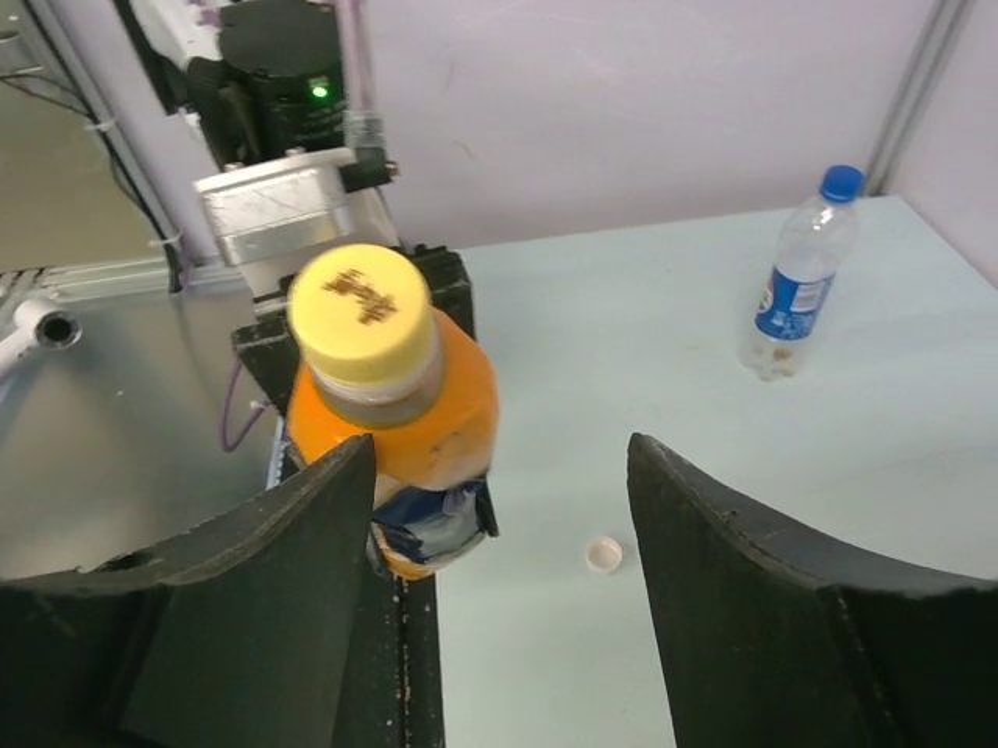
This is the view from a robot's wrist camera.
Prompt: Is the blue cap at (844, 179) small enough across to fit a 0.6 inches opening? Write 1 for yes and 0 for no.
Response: 0

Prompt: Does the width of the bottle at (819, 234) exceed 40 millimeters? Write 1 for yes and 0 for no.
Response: 1

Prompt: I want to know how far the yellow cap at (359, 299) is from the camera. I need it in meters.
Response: 0.13 meters

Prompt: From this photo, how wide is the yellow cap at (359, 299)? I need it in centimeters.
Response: 3 centimeters

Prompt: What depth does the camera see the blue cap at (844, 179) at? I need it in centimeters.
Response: 50 centimeters

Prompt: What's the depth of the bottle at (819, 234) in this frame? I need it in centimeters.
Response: 53 centimeters

